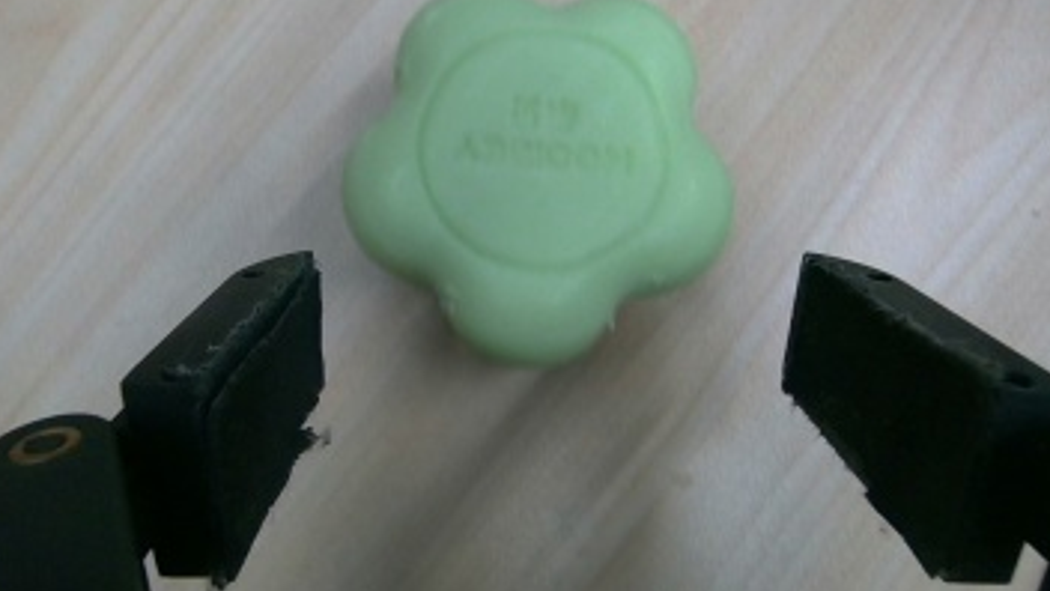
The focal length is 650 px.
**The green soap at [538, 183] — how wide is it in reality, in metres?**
It measures about 0.061 m.

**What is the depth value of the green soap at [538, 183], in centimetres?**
It's roughly 9.8 cm from the lens.

